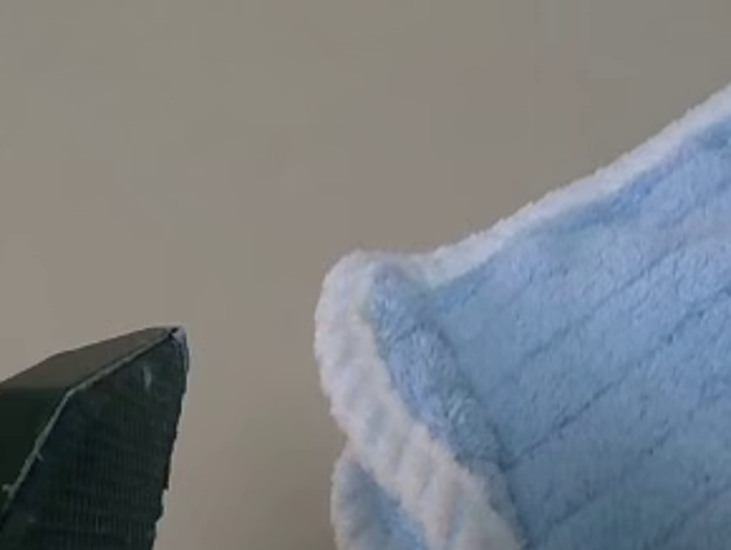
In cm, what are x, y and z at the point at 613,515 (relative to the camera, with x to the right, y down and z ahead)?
(3.0, 2.9, 11.9)

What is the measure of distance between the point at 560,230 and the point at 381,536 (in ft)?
0.217

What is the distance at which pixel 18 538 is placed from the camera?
0.215 feet

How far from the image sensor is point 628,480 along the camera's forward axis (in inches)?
4.83

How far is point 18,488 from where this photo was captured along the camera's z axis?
2.61 inches

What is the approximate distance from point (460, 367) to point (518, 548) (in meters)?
0.028

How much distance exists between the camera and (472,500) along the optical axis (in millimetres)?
117

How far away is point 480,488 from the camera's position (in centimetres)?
11.9

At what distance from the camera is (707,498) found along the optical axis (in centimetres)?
12.0

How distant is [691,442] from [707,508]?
0.011 meters

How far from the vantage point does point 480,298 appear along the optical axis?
149mm

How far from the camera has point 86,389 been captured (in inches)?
3.06

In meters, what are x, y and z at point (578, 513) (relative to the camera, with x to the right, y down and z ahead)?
(0.026, 0.029, 0.119)

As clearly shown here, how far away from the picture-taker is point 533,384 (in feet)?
0.441

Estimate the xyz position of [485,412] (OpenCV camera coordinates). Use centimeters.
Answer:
(1.6, 1.8, 12.9)
